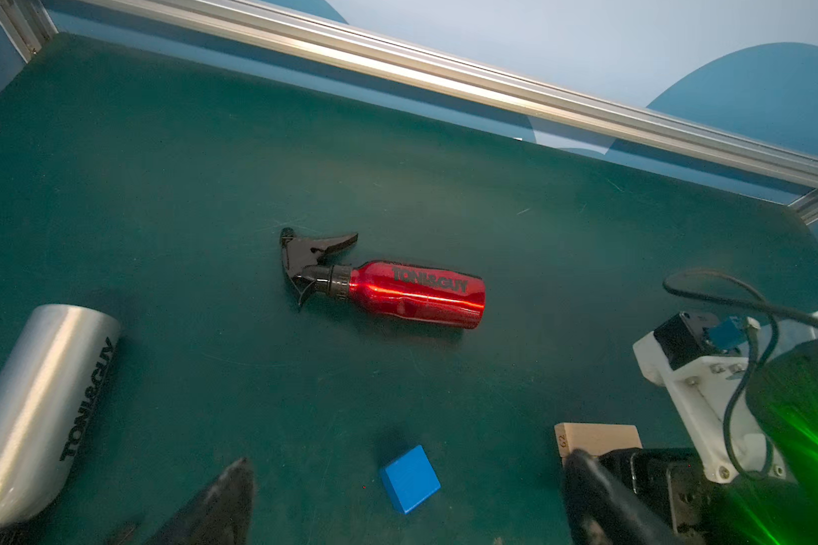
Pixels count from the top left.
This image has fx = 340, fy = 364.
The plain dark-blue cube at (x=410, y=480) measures 3.4 centimeters across.
